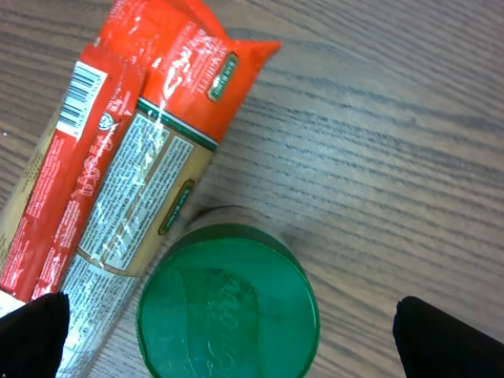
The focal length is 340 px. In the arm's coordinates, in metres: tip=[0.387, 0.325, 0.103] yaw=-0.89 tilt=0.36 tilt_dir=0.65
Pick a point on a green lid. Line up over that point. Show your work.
Green lid: at (230, 320)
Spot straight below the gripper: (232, 287)
Error right in the picture ≈ -0.001 m
Error up in the picture ≈ -0.012 m
Picture right, in the arm's axes = (cos(yaw), sin(yaw)) = (cos(-0.89), sin(-0.89)) = (0.629, -0.777)
Picture up, in the arm's axes = (-sin(yaw), cos(yaw)) = (0.777, 0.629)
Move = error right * picture right + error up * picture up = -0.001 * (0.629, -0.777) + (-0.012) * (0.777, 0.629) = (-0.010, -0.007) m
Target = tip + move = (0.387, 0.325) + (-0.010, -0.007) = (0.377, 0.318) m
Distance to move = sqrt((-0.010)^2 + (-0.007)^2) = 0.012 m
Lined up before moving (within 0.02 m)? 0.012 < 0.02, so yes
